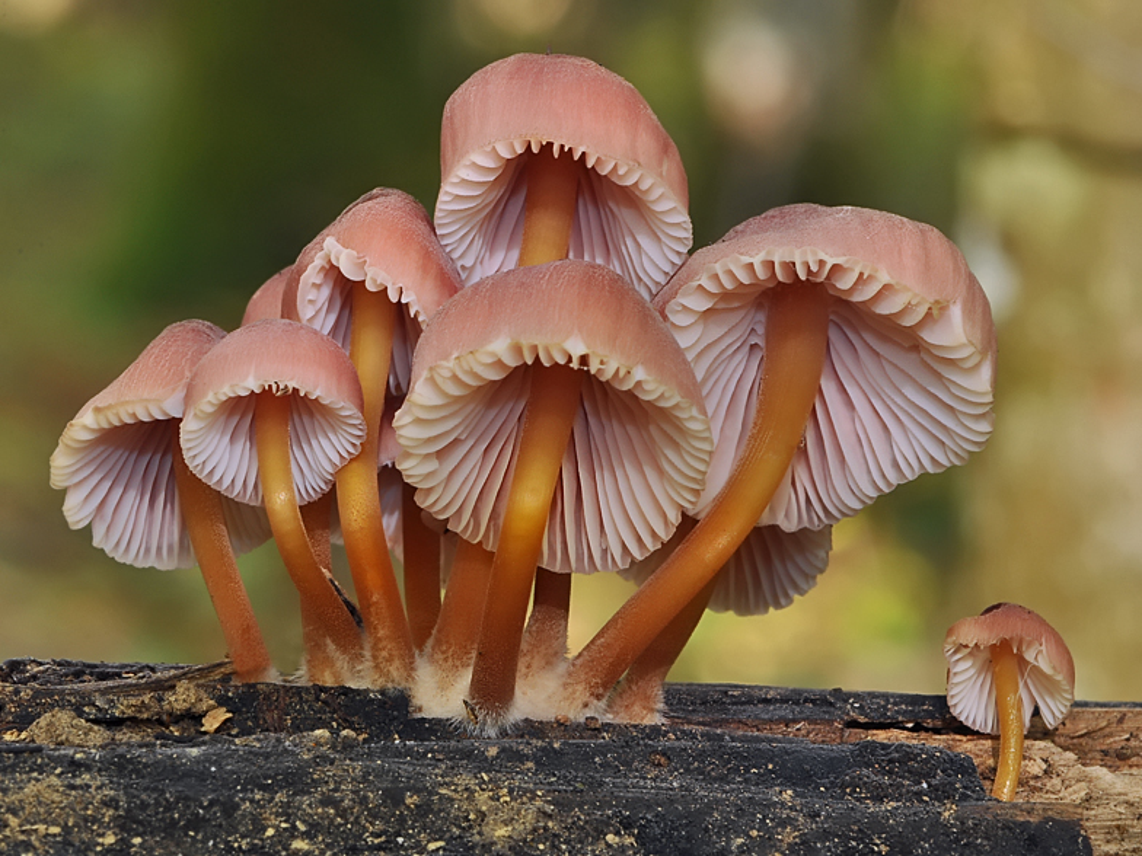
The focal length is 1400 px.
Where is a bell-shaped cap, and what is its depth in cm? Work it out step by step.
Location: (870, 351)
Endpoints: (695, 255), (981, 444)
Size in the image = √((981 - 695)² + (444 - 255)²) = 343 px
Actual size ≈ 2.2 cm
Depth = focal length × actual size / size in the image = 1400 × 2.2 / 343 = 9.0 cm
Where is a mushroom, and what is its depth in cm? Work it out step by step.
Location: (554, 207)
Endpoints: (536, 652), (567, 58)
Size in the image = √((567 - 536)² + (652 - 58)²) = 595 px
Actual size ≈ 3.9 cm
Depth = focal length × actual size / size in the image = 1400 × 3.9 / 595 = 9.2 cm
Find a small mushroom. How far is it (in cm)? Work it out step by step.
Location: (379, 338)
Endpoints: (370, 194), (388, 683)
Size in the image = √((388 - 370)² + (683 - 194)²) = 489 px
Actual size ≈ 3.3 cm
Depth = focal length × actual size / size in the image = 1400 × 3.3 / 489 = 9.4 cm
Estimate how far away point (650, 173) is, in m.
0.087
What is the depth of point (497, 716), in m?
0.090
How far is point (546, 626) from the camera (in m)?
0.096
